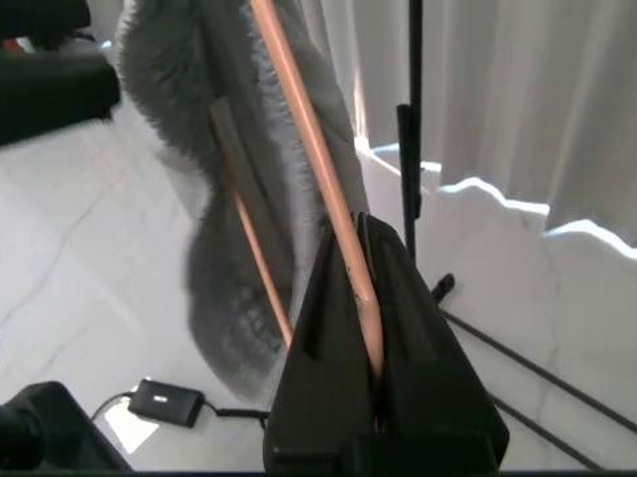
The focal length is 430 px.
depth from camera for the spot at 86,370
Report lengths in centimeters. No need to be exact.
137
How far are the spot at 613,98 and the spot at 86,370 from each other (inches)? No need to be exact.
68
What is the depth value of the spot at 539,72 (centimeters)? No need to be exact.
119
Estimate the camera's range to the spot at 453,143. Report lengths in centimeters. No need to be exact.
155
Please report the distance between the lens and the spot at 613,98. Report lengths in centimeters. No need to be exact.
110
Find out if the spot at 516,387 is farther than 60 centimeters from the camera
yes
